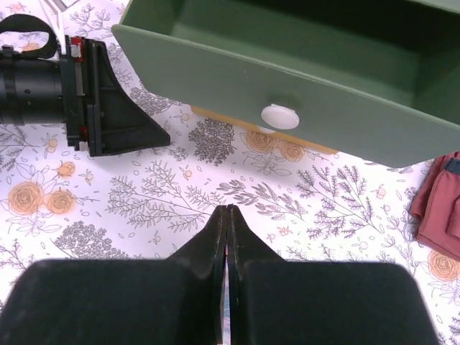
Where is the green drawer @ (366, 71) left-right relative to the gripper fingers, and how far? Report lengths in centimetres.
That's 10.0 cm to the right.
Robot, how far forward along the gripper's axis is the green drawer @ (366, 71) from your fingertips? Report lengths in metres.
0.108 m forward.
